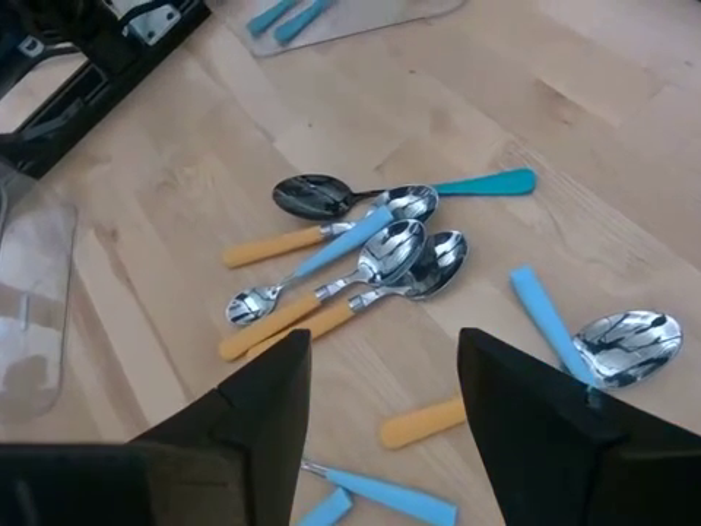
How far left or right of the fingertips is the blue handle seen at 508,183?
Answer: 11.5 cm to the right
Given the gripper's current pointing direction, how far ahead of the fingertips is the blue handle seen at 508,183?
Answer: 25.0 cm
